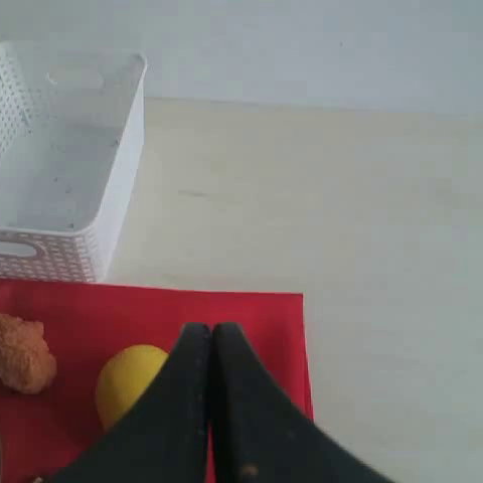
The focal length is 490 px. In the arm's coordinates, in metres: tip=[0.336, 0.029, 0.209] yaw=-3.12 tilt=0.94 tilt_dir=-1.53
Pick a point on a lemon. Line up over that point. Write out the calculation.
Lemon: pixel (128, 372)
Going straight down, the gripper lands at: (209, 481)
Offset right in the picture ≈ -0.050 m
Offset up in the picture ≈ 0.052 m
Picture right, in the arm's axes = (cos(yaw), sin(yaw)) = (cos(-3.12), sin(-3.12)) = (-1.000, -0.022)
Picture up, in the arm's axes = (-sin(yaw), cos(yaw)) = (0.022, -1.000)
Move = offset right * picture right + offset up * picture up = -0.050 * (-1.000, -0.022) + 0.052 * (0.022, -1.000) = (0.051, -0.051) m
Target = tip + move = (0.336, 0.029) + (0.051, -0.051) = (0.387, -0.022) m
Distance to move = sqrt(0.051^2 + (-0.051)^2) = 0.072 m
Already lined up (within 0.02 m)? 0.072 >= 0.02, so no
